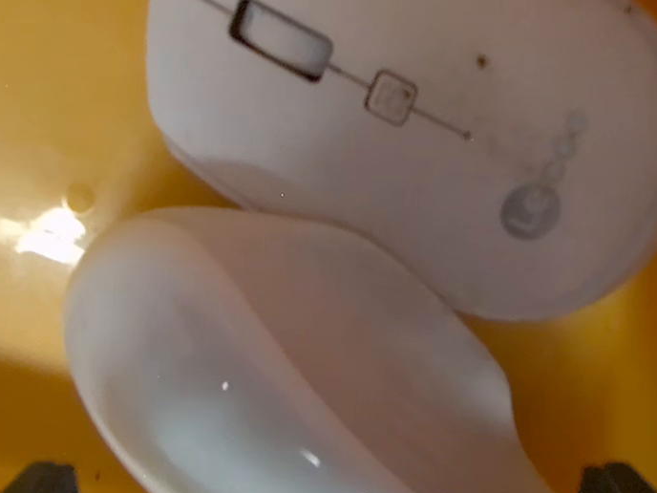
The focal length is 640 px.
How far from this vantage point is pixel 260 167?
115 mm

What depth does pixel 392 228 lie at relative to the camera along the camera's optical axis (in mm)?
119

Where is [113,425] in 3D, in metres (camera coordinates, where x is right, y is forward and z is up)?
(-0.035, 0.111, -0.026)

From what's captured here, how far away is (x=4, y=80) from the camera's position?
123mm

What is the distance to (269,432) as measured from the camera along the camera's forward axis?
0.10 meters

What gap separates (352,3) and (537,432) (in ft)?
0.33

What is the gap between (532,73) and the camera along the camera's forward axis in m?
0.11

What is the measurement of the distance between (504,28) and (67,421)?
0.13 meters

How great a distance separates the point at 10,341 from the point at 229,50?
8.5 cm

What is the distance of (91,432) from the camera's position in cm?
15.8

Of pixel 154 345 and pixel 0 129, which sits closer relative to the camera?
pixel 154 345

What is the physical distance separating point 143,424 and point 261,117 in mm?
50

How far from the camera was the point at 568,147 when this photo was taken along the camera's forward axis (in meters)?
0.11

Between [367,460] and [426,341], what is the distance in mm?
26

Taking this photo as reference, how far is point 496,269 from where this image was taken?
0.396 ft

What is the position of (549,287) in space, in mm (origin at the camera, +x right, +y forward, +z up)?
(41, 122, -6)

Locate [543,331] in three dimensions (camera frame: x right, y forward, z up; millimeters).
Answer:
(47, 145, -16)

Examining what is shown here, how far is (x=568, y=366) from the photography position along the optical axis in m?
0.15
